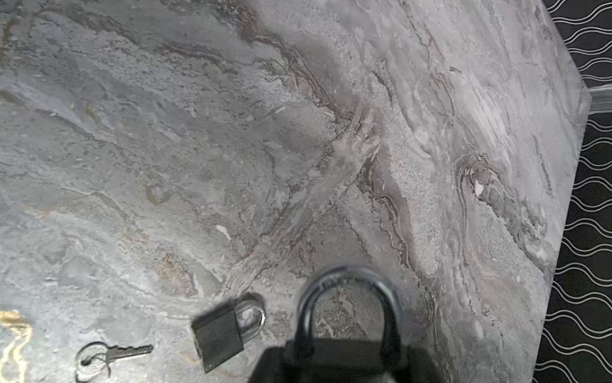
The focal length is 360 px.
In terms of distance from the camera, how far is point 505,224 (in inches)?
18.99

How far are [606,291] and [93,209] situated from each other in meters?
0.73

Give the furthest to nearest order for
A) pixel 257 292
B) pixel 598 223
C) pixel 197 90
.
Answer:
pixel 598 223, pixel 257 292, pixel 197 90

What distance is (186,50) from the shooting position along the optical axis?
0.24 metres

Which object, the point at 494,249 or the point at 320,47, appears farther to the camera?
the point at 494,249

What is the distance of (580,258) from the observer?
0.61 metres

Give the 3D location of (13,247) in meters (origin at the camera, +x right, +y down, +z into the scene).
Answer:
(-0.150, 0.026, 0.209)

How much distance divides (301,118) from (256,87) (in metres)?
0.04

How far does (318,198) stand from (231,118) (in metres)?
0.10

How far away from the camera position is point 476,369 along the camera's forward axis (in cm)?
47.0

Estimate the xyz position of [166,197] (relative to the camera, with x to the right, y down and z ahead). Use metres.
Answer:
(-0.088, 0.002, 0.244)

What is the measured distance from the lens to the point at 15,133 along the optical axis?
0.20 metres

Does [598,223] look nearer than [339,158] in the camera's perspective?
No

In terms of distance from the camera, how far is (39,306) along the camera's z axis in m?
0.22

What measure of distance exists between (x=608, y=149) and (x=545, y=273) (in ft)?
0.95

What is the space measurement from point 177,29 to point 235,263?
155 millimetres

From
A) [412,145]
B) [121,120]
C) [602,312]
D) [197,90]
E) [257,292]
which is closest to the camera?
[121,120]

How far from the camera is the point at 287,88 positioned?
0.28 meters

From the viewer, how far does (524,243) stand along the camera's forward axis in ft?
1.70

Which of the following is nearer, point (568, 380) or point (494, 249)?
point (494, 249)

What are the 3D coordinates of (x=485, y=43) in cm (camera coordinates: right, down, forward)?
(23.1, -17.8, 42.0)

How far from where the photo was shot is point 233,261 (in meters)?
0.27

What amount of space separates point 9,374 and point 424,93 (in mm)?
371
